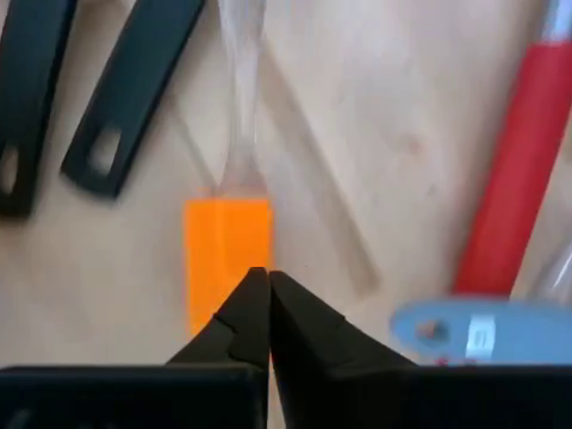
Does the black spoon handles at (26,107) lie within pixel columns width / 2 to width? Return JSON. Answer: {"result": "no"}
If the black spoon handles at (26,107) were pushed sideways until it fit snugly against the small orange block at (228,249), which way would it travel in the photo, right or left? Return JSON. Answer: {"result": "right"}
